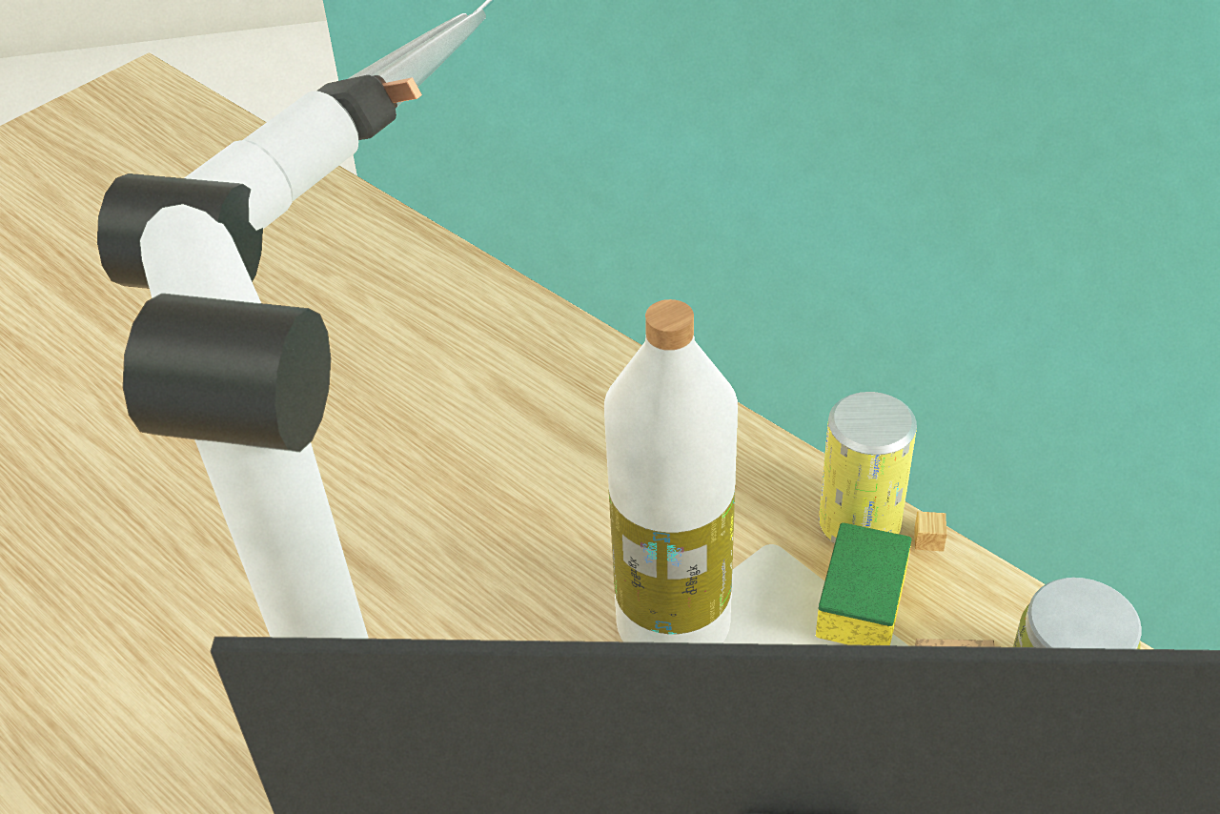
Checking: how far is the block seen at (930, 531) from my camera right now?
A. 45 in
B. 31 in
A. 45 in
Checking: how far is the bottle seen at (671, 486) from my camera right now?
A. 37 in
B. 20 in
A. 37 in
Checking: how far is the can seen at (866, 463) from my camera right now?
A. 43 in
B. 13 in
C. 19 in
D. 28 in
A. 43 in
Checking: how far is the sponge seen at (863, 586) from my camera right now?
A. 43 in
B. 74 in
A. 43 in
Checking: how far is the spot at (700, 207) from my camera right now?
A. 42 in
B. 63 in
B. 63 in
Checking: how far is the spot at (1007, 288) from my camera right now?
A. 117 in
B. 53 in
B. 53 in
